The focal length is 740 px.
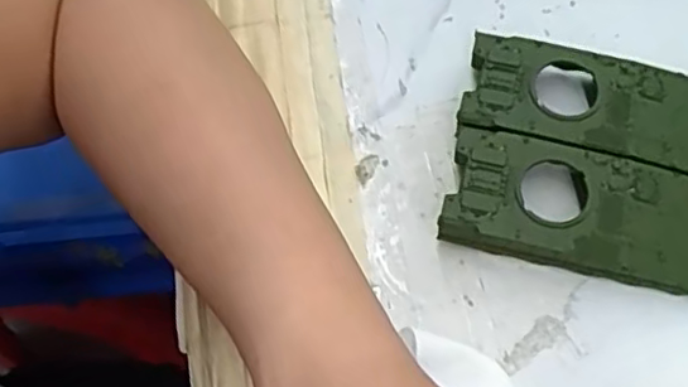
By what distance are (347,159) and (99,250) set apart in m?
0.226

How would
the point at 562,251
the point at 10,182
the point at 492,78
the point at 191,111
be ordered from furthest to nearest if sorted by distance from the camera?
the point at 10,182
the point at 492,78
the point at 562,251
the point at 191,111

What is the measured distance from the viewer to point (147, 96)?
0.256 metres

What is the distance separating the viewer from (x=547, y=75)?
0.321 m

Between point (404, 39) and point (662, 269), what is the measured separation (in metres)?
0.151

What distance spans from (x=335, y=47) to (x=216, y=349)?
146mm

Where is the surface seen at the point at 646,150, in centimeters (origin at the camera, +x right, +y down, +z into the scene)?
(12.1, -1.7, 29.0)

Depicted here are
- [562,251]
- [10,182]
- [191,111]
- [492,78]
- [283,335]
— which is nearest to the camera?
[283,335]

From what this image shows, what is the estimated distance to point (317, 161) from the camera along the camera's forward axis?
0.311 m

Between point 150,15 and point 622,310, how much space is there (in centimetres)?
21.1

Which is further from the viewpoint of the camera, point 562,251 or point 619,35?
point 619,35

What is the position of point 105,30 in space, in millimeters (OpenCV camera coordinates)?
(-87, -60, 275)

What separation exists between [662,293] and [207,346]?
17.5cm

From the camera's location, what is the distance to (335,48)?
339 millimetres

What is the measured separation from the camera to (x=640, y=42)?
33.3cm

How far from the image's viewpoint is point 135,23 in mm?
276

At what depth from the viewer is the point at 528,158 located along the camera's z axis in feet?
0.945

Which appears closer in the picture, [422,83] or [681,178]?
[681,178]

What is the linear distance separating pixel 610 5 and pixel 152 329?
50.1 cm

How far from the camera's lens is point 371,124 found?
0.321 m

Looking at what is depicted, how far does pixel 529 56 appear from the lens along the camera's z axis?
0.306 metres

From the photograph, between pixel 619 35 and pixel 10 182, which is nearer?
pixel 619 35

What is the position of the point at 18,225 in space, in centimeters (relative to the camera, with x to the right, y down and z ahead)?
(-18.0, 1.7, 41.6)
